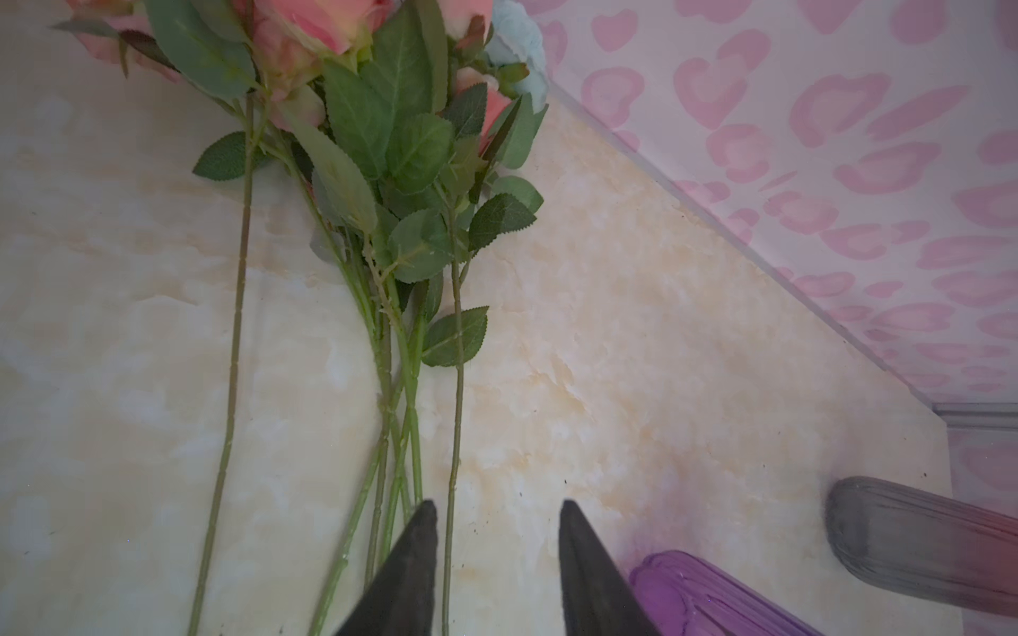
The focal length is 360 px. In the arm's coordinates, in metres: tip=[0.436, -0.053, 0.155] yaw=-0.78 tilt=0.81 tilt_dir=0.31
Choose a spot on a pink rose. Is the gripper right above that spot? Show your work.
Pink rose: at (468, 76)
Spot straight below the gripper: (391, 458)
Gap right in the picture ≈ 0.014 m
Gap up in the picture ≈ 0.194 m
Picture right, in the arm's axes = (cos(yaw), sin(yaw)) = (cos(-0.78), sin(-0.78)) = (0.711, -0.703)
Picture up, in the arm's axes = (-sin(yaw), cos(yaw)) = (0.703, 0.711)
Move = gap right × picture right + gap up × picture up = 0.014 × (0.711, -0.703) + 0.194 × (0.703, 0.711) = (0.146, 0.128) m
Goal = tip + move = (0.436, -0.053) + (0.146, 0.128) = (0.582, 0.075) m
Length of the move = √(0.146² + 0.128²) = 0.194 m
Lined up (within 0.02 m)? 0.194 ≥ 0.02, so no
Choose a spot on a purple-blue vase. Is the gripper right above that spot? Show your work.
Purple-blue vase: at (694, 601)
Spot straight below the gripper: (391, 458)
Gap right in the picture ≈ 0.184 m
Gap up in the picture ≈ -0.087 m
Picture right, in the arm's axes = (cos(yaw), sin(yaw)) = (cos(-0.78), sin(-0.78)) = (0.711, -0.703)
Picture up, in the arm's axes = (-sin(yaw), cos(yaw)) = (0.703, 0.711)
Move = gap right × picture right + gap up × picture up = 0.184 × (0.711, -0.703) + (-0.087) × (0.703, 0.711) = (0.070, -0.191) m
Goal = tip + move = (0.436, -0.053) + (0.070, -0.191) = (0.506, -0.244) m
Length of the move = √(0.070² + (-0.191)²) = 0.203 m
Lined up (within 0.02 m)? 0.203 ≥ 0.02, so no
